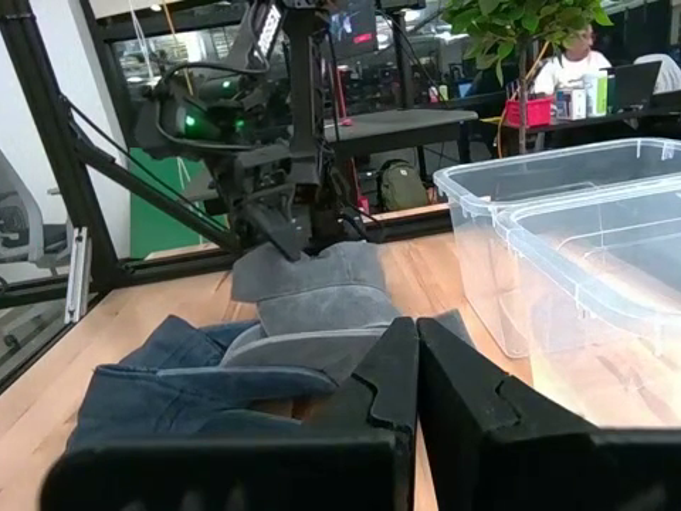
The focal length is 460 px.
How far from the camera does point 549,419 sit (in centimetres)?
5.9

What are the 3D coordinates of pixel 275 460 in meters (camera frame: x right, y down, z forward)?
(-0.005, 0.015, 0.035)

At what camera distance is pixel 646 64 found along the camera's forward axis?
252.0 cm

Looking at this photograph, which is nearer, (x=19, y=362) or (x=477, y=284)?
(x=477, y=284)

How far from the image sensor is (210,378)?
331 millimetres

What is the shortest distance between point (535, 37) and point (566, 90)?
2085 millimetres

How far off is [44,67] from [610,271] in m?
0.734

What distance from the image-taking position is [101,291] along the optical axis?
2.558 feet

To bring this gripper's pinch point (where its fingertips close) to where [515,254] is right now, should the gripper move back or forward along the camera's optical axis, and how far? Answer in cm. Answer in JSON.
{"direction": "forward", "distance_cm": 22.5}

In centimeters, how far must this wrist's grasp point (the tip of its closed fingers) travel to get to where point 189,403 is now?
27.9

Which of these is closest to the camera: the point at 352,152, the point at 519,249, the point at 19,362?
the point at 519,249

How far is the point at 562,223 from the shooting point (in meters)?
0.365

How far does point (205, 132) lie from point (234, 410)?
0.965 feet

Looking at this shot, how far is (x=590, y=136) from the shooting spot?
2539 millimetres

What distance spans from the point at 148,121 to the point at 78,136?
0.291 m

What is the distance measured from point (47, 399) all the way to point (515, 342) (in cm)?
46.9

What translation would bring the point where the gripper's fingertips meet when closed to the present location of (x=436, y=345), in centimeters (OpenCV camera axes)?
(-0.2, -0.2, -2.1)

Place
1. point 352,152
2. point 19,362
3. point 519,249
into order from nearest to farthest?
1. point 519,249
2. point 19,362
3. point 352,152

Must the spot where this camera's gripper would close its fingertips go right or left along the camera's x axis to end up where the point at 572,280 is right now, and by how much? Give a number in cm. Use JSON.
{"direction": "right", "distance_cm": 10.0}

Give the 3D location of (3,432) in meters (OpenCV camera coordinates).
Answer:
(-0.311, 0.164, 0.451)

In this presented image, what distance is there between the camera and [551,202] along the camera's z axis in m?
0.358

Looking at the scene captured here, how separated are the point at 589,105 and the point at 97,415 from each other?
2.656 metres

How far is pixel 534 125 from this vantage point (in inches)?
94.04

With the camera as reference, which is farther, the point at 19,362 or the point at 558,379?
the point at 19,362

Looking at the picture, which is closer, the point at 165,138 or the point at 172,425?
the point at 172,425

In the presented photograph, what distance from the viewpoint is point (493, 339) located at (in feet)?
1.453

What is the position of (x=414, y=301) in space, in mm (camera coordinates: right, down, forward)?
(90, 55, 549)
